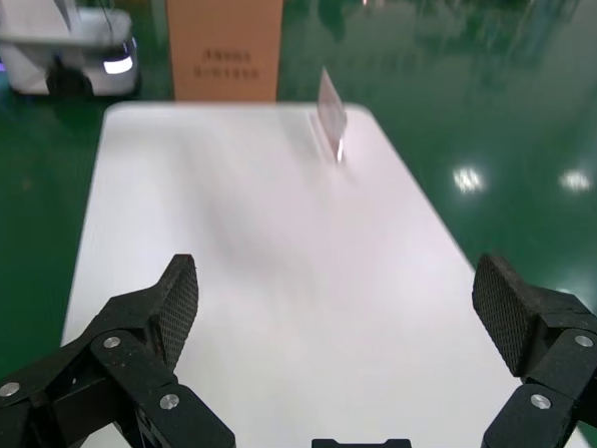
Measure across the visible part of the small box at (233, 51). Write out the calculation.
Physical size ≈ 37.4 cm
Endpoints: (170, 51), (278, 51)
Size in the image = 278 - 170 = 108 px
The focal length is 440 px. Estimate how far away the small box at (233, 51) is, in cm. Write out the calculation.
Distance from the camera = focal length · physical size / size in the image = 440 · 37.4 / 108 = 152.4 cm
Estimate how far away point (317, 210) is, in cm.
69.7
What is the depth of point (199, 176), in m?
0.749
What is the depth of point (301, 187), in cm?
73.6
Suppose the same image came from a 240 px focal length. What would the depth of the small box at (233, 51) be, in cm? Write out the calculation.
Distance from the camera = focal length · physical size / size in the image = 240 · 37.4 / 108 = 83.1 cm
